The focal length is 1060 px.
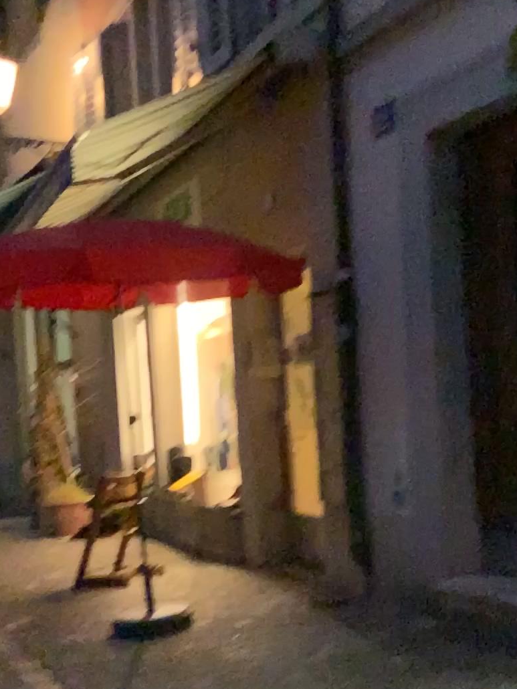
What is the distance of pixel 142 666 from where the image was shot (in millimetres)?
4637

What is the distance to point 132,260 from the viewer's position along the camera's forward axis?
16.1ft

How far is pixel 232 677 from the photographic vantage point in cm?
435

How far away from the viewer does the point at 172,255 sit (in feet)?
16.1
